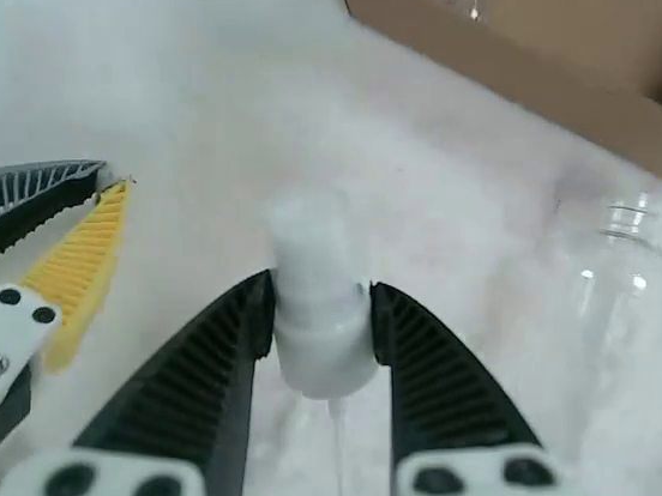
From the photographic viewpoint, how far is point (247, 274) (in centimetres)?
23.0

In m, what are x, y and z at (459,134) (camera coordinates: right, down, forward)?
(0.054, -0.048, 0.226)

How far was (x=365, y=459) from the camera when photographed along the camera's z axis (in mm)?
211

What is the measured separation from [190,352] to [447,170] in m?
0.150

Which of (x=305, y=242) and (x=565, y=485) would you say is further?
(x=305, y=242)

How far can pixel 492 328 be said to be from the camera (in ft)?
0.693

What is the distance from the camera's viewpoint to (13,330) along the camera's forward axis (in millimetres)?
146

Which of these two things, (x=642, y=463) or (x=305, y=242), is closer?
(x=305, y=242)

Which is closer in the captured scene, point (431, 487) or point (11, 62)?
point (431, 487)

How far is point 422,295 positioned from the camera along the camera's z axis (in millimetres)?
218

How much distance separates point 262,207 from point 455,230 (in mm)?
82

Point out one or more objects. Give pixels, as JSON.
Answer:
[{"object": "uncapped clear bottle", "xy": [618, 279]}]

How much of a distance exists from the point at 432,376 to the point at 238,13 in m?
0.208

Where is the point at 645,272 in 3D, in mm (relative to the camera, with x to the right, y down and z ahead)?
(121, 9, 206)

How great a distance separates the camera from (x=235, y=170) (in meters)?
0.238

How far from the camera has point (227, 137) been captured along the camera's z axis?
0.792 feet

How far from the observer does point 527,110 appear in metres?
0.224

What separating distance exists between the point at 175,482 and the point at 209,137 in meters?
0.190
